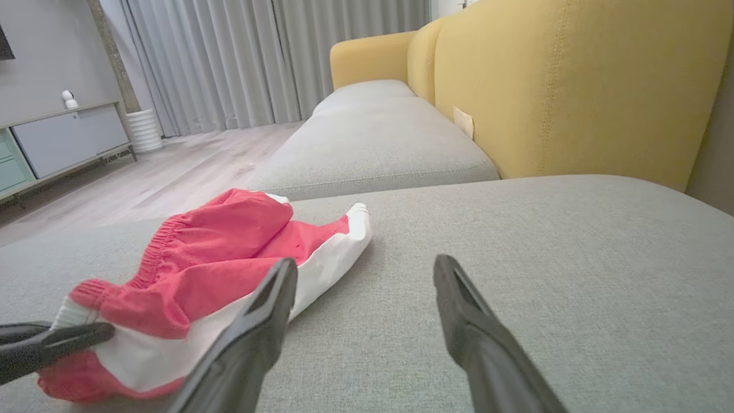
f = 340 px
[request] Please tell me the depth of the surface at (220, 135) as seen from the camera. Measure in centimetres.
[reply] 360 cm
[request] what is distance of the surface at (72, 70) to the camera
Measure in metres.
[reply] 2.81 m
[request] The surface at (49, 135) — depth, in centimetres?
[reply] 211 cm
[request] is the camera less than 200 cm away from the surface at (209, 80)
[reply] No
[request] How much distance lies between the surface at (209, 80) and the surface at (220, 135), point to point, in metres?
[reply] 0.67 m
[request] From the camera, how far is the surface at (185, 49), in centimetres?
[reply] 364 cm
